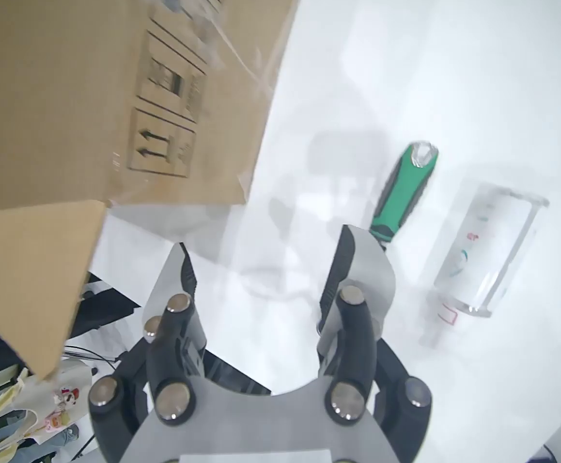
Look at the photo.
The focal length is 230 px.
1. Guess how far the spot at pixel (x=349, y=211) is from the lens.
23.6 cm
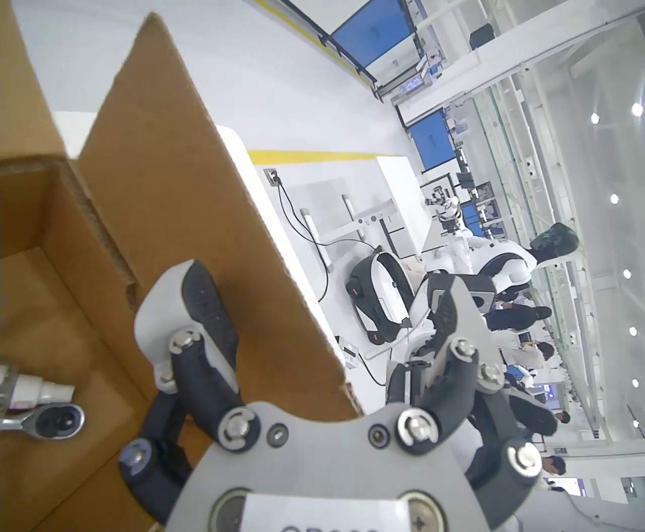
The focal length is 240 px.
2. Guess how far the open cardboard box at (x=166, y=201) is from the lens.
11.8 cm
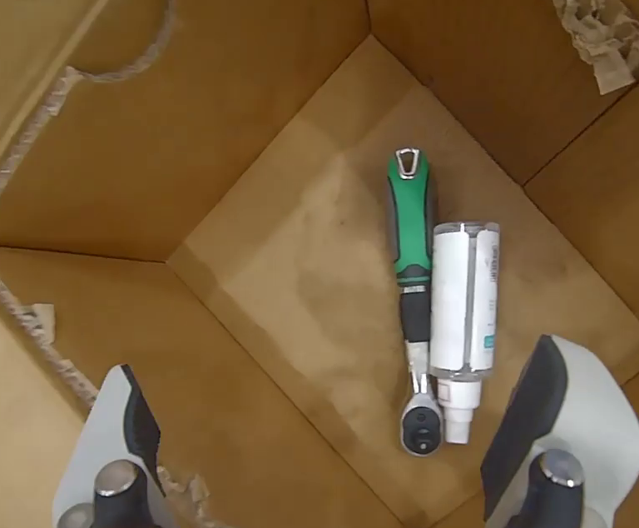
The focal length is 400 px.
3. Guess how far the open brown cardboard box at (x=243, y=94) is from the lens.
25.6 cm
